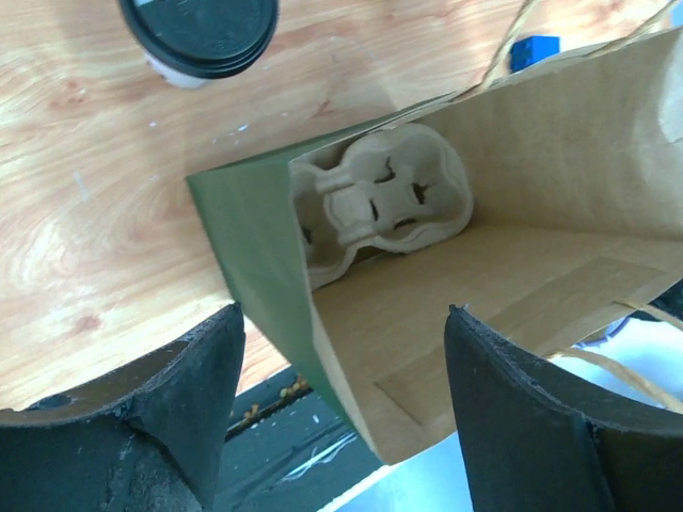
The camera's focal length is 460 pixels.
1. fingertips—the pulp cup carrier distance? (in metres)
0.266 m
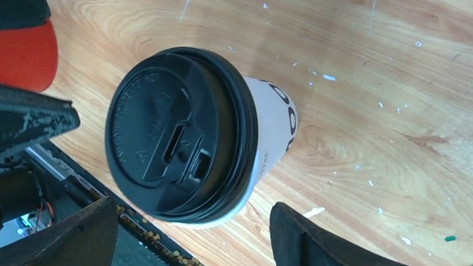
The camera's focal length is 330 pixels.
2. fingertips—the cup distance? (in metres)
0.028 m
